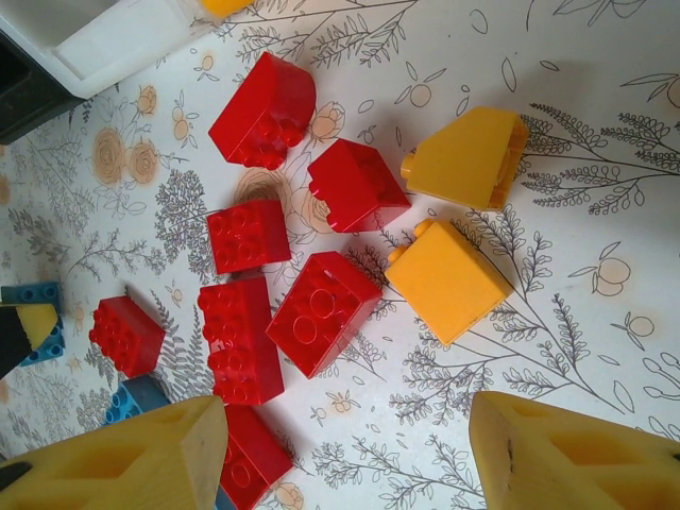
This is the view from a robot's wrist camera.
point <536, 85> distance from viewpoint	150 mm.
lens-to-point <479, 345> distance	168 mm.
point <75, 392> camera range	341 mm.
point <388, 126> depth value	181 mm.
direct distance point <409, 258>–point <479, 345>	46 mm.
